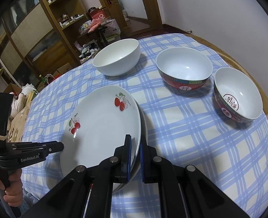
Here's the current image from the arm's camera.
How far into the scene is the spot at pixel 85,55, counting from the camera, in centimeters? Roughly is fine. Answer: Its depth is about 111 centimeters.
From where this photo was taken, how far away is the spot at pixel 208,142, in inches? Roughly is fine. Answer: Somewhere near 5 inches.
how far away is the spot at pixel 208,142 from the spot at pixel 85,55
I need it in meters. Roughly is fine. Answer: It's about 1.39 meters.
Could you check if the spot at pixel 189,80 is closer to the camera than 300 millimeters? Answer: yes
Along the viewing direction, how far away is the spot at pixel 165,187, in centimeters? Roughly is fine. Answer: Maybe 5 centimeters.
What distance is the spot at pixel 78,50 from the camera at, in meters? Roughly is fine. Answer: Close to 1.17 meters.
